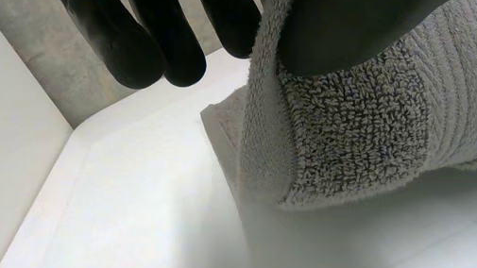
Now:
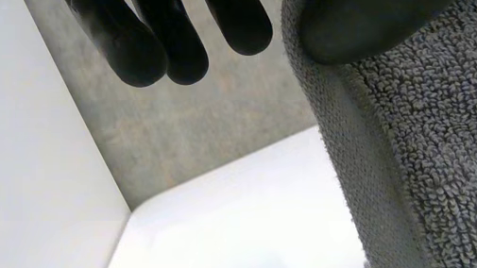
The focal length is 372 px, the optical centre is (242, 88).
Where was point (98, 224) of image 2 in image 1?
[33, 140]
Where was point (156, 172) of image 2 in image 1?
[95, 88]
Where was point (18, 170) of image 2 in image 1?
out of view
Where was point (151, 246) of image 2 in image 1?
[88, 156]
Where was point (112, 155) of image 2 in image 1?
[45, 73]
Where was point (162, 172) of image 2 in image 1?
[102, 87]
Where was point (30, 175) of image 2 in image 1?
out of view
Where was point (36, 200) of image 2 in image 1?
out of view
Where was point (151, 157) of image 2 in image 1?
[88, 72]
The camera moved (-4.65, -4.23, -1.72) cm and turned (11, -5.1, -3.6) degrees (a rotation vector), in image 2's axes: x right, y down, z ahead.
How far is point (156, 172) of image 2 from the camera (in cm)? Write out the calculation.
Same point in image 1: (95, 88)
Lens distortion: small
Without the rotation = (95, 88) rotated by (-11, 5.1, 3.6) degrees = (128, 151)
Parallax in x = 128 - 156 = -28 px
Pixels from centre = 128 - 242 = -114 px
Depth = (focal length * move right - pixels from centre * move ahead) / parallax = (372 * (-4.65) - (-114) * (-1.72)) / (-28) = (-1729.8 - 196.08) / (-28) = -1925.88 / (-28) = 68.8 cm
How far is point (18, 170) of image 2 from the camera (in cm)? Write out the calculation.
Same point in image 1: out of view, so can't triangulate
Depth ~ 43.0 cm
